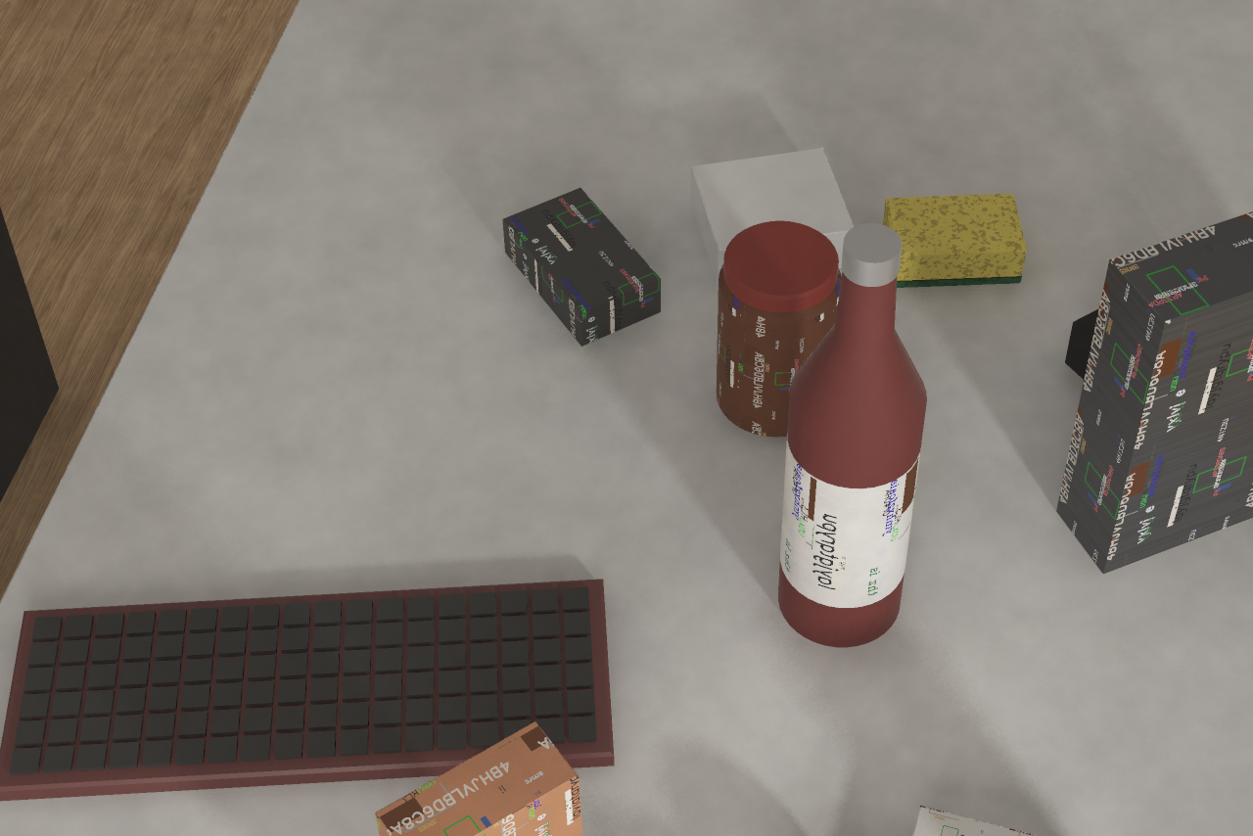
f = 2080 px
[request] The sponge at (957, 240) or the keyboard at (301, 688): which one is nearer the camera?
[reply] The keyboard
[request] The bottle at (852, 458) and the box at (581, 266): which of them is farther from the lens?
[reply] The box
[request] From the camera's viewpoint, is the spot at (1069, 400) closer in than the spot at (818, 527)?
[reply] No
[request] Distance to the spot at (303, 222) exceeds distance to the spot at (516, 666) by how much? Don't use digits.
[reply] One foot
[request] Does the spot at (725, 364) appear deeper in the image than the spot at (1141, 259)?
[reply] Yes
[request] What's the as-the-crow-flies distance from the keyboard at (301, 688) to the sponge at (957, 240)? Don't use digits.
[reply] Two feet
